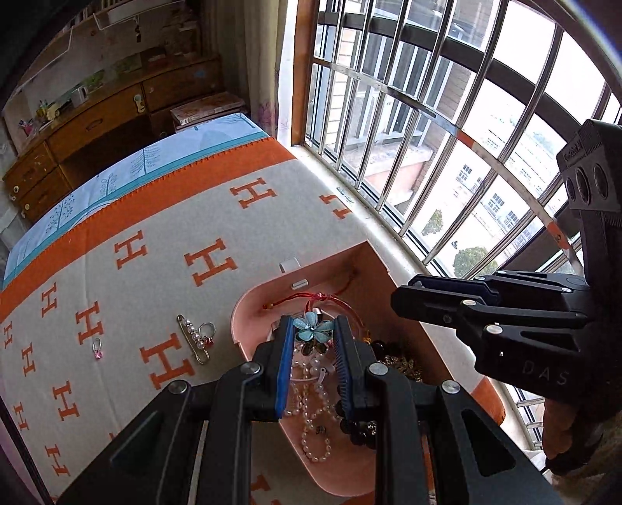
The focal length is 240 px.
Measure the point at (x=129, y=339) to the point at (x=261, y=159), straight line. Measure in centimeters.
Answer:
roughly 29.4 cm
Measure the point at (x=181, y=343) to the point at (x=392, y=78), straight line. Measure in centimeters.
Answer:
roughly 70.1 cm
Measure the point at (x=324, y=89) to the point at (x=413, y=136), straight line. Measure in centimeters.
Answer:
roughly 43.5 cm
How far back from the lens is the point at (x=261, y=159)? Measure in centimeters.
Answer:
roughly 32.7 cm
If I'm looking through this camera, how far away is the point at (x=181, y=343)? Measure in centimeters.
Answer:
roughly 18.9 cm
what is distance of the point at (x=413, y=136) to the camera
Measure in centimeters.
Answer:
roughly 50.5 cm
depth from camera for the point at (x=501, y=335)
Measure in centimeters.
Answer:
roughly 6.2 cm
Determine the additional camera distance of the point at (x=324, y=89) over the point at (x=129, y=339). Measure in centimeters.
Answer:
roughly 53.2 cm
